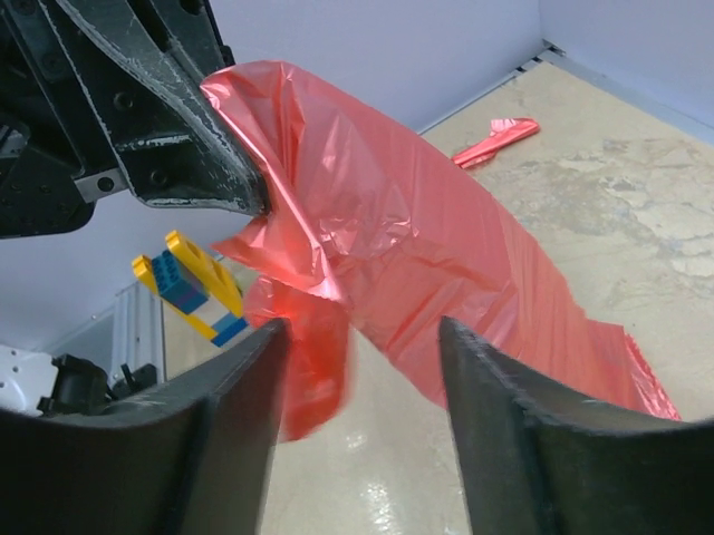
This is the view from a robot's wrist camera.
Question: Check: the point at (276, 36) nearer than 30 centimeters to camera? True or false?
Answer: false

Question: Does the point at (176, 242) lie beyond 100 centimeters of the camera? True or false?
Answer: false

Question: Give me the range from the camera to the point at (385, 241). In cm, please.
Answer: 14.8 centimeters

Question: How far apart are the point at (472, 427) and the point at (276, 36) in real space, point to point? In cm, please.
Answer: 60.7 centimeters

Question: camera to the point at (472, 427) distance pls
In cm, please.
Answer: 9.7 centimeters

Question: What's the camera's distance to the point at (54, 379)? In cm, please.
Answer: 43.8 centimeters

